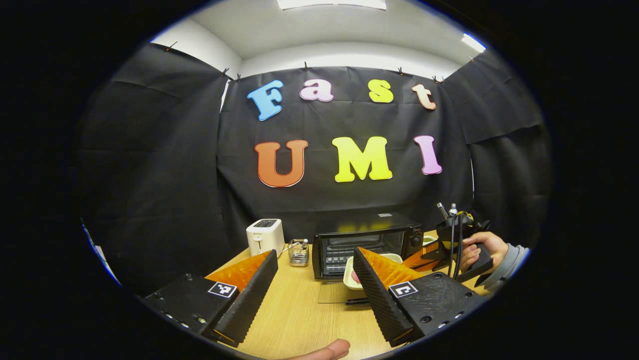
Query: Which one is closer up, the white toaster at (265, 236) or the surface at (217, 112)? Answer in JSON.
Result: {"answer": "white toaster at (265, 236)"}
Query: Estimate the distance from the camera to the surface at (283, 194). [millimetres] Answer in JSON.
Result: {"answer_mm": 839}
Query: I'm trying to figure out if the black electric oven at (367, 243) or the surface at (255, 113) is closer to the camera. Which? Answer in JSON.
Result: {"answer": "black electric oven at (367, 243)"}
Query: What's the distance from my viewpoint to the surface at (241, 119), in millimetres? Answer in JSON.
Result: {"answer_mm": 853}
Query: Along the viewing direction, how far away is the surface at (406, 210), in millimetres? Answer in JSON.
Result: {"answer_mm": 793}
